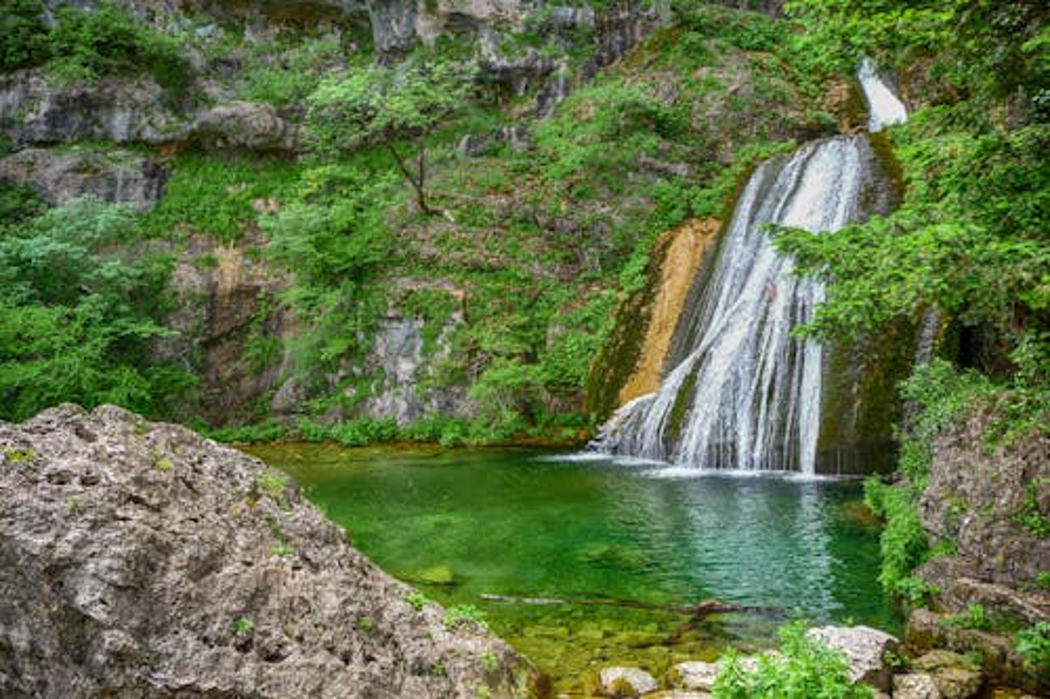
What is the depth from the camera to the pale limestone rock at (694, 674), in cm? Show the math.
Opposite edges: (669, 673), (717, 676)
Real size across the line of sight: about 33.8 cm
Size in pixels = sqrt((717 - 669)^2 + (676 - 673)^2) = 48 px
Focal length: about 750 px
Distance from the camera = focal length * real size / size in pixels = 750 * 33.8 / 48 = 528.1 cm
